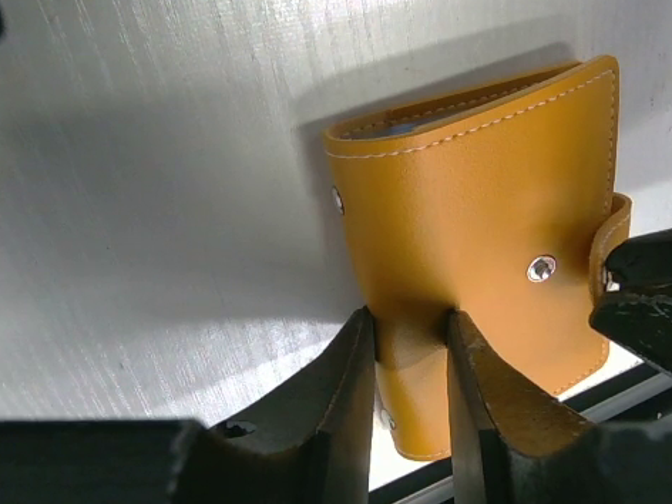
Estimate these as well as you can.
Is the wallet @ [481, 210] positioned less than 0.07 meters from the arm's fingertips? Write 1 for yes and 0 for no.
1

